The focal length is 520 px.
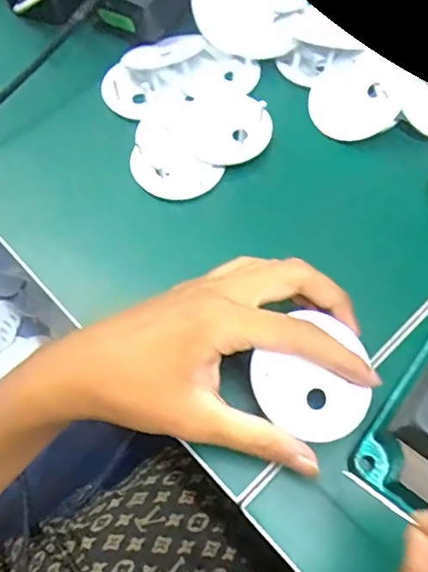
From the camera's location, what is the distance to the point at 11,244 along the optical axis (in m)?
0.323

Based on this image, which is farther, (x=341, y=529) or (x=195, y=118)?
(x=195, y=118)

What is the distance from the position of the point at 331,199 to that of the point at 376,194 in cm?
2.9

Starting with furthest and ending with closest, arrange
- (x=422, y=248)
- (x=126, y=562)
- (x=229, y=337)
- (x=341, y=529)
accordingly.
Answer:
(x=126, y=562)
(x=422, y=248)
(x=341, y=529)
(x=229, y=337)

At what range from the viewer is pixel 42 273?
1.029 feet

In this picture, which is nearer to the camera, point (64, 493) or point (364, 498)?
point (364, 498)

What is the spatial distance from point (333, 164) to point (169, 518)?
0.992 ft

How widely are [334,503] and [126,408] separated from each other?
12.3 cm

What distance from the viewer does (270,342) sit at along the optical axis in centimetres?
24.6

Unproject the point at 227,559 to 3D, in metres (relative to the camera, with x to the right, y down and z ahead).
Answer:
(0.011, 0.221, 0.419)

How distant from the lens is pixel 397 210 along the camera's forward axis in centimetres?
34.2

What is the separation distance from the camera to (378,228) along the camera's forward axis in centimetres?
34.4

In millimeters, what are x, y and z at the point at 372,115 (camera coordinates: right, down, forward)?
(105, -113, 350)

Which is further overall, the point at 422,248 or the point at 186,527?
the point at 186,527

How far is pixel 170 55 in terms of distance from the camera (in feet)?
1.299

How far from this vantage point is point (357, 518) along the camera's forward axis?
27.3cm

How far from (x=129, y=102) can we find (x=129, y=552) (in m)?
0.338

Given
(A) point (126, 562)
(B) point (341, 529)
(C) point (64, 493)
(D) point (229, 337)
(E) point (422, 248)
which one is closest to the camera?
(D) point (229, 337)

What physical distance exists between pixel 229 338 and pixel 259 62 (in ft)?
0.779

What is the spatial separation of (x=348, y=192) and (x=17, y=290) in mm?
563

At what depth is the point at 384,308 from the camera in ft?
1.099

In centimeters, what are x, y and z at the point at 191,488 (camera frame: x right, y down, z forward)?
(-1.9, 17.2, 44.1)

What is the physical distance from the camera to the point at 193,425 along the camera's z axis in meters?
0.240
